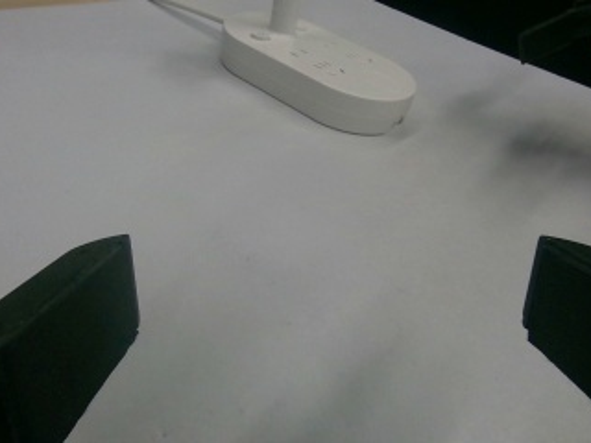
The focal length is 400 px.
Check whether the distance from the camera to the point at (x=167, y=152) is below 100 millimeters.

no

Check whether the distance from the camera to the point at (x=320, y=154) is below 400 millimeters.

yes

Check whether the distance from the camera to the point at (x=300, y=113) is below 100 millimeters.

no

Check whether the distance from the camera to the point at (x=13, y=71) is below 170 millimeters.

no

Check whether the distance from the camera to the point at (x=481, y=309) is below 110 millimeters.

no

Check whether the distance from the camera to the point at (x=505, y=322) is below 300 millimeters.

yes

